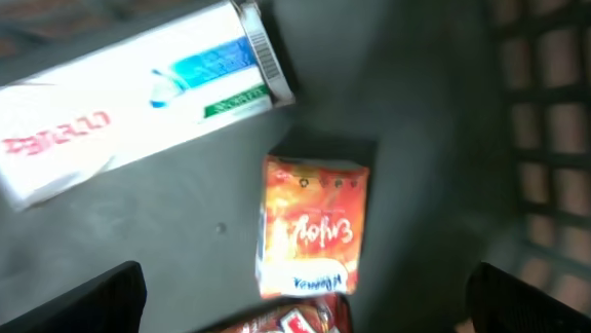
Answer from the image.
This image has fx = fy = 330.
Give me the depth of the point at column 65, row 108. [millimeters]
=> ~146 mm.
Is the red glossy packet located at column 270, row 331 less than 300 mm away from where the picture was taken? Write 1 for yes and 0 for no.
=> 1
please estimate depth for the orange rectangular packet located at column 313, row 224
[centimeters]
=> ~17.0 cm.
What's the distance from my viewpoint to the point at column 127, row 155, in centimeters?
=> ~15.3 cm.
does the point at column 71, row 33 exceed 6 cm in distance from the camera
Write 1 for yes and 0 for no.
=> 1
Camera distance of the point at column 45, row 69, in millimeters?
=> ~157 mm.
